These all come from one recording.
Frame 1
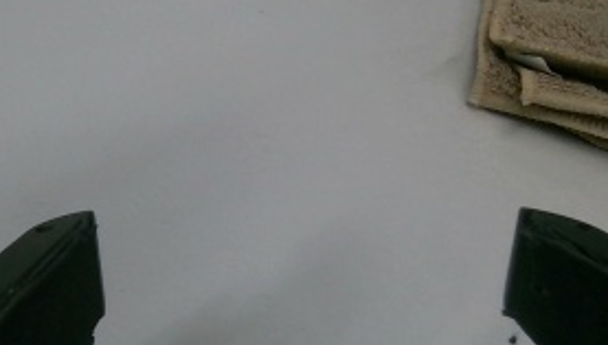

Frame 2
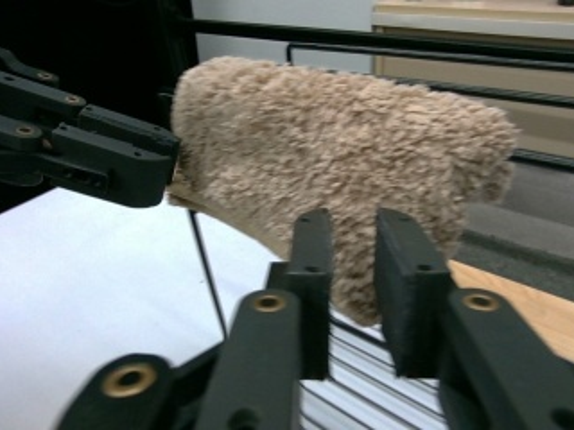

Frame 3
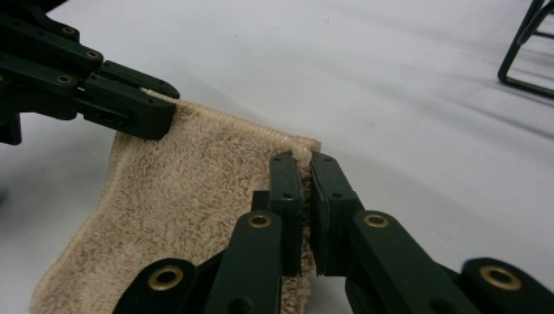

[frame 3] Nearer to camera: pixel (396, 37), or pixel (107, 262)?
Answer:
Pixel (107, 262) is closer.
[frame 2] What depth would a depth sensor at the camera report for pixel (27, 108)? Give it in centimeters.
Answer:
Its depth is about 17.1 centimetres.
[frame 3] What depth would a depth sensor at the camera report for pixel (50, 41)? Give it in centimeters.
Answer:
Depth: 14.2 centimetres.
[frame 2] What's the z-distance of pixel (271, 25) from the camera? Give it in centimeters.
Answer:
Estimated at 121.8 centimetres.
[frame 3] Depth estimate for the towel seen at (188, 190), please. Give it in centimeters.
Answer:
That's 12.9 centimetres.
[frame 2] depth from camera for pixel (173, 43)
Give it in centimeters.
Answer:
149.9 centimetres from the camera.
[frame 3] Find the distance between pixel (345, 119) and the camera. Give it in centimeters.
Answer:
Approximately 17.4 centimetres.
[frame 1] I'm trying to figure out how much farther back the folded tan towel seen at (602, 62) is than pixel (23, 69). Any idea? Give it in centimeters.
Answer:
About 5.0 centimetres.
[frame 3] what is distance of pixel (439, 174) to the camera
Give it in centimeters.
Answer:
The depth is 14.1 centimetres.
